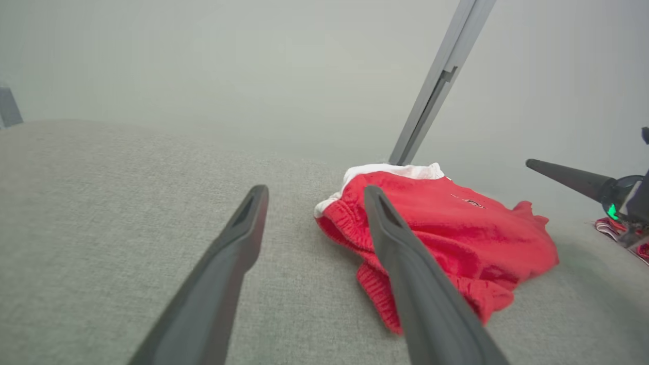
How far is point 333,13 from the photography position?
479 millimetres

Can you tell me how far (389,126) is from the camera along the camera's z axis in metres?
0.616

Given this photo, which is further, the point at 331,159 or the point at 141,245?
the point at 331,159

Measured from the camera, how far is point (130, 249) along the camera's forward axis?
0.576ft

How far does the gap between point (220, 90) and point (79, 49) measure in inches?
12.18

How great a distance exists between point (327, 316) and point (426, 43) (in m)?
0.553

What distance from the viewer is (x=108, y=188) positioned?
0.217 meters

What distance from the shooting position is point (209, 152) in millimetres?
306

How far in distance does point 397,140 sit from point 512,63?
29.5 centimetres

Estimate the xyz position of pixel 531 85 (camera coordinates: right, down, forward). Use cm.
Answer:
(47.7, -22.4, 55.9)

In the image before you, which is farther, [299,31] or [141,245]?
[299,31]

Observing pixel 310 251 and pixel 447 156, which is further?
pixel 447 156

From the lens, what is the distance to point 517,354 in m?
0.175

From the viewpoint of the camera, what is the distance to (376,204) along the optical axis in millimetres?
93

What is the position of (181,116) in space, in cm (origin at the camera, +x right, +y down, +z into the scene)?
(-34.3, -16.0, 59.9)

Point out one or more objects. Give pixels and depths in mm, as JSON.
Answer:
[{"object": "shorts", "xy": [458, 229], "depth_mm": 221}]

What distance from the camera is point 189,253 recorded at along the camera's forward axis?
0.601 feet

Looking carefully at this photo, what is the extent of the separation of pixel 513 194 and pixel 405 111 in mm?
443
